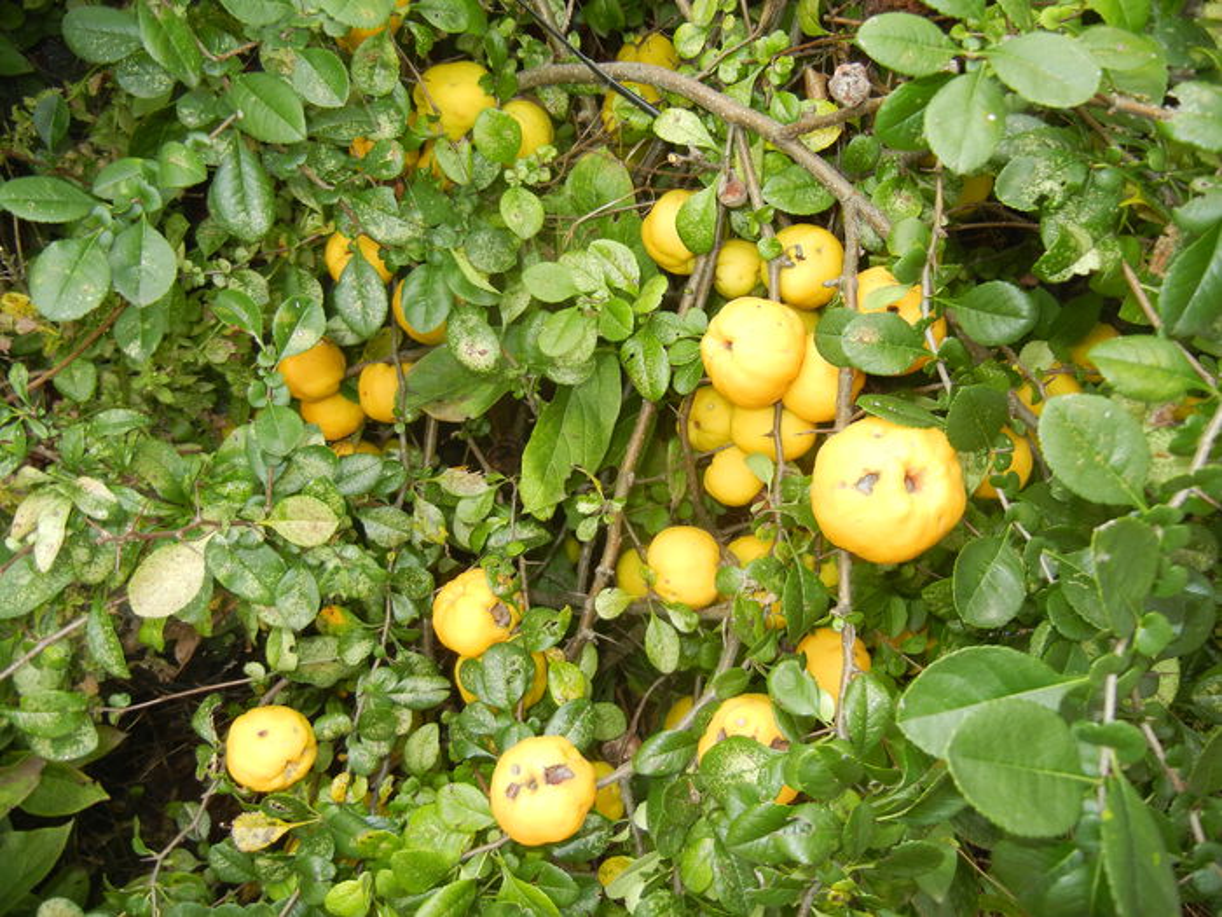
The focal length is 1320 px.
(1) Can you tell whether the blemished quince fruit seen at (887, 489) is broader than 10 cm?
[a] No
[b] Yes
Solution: [a] No
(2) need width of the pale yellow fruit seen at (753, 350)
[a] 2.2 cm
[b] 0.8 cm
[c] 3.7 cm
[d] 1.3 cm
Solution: [c] 3.7 cm
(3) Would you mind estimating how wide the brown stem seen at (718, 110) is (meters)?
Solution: 0.008 m.
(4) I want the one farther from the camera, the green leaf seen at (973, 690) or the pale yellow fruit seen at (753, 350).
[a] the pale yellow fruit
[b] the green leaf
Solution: [a] the pale yellow fruit
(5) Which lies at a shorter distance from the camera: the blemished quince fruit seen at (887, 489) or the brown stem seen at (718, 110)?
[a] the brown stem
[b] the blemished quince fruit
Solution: [b] the blemished quince fruit
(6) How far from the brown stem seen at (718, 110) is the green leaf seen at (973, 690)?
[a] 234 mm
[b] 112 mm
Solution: [a] 234 mm
